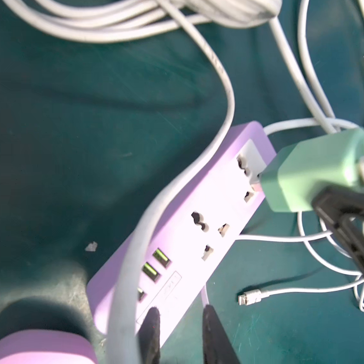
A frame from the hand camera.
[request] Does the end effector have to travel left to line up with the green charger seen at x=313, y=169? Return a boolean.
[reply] False
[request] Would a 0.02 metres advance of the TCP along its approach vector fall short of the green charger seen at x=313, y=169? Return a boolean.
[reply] True
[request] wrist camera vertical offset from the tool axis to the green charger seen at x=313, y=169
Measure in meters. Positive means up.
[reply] 0.049
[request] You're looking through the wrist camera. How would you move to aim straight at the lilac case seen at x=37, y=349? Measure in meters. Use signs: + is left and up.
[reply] (0.073, -0.029)
